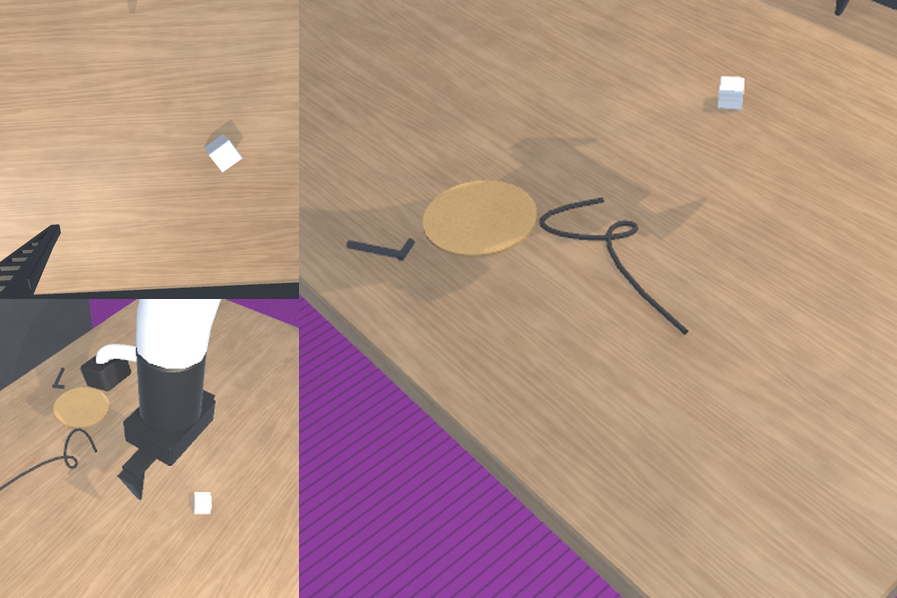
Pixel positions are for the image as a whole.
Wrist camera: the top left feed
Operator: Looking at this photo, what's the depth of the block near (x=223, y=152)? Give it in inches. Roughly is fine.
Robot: 10
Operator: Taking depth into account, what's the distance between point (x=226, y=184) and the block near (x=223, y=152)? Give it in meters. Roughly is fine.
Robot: 0.05
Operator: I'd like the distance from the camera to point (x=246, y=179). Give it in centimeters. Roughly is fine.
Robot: 28
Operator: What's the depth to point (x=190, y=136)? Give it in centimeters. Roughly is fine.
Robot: 26
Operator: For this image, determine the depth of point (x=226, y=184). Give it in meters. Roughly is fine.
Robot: 0.28
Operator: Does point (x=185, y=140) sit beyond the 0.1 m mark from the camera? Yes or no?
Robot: Yes.
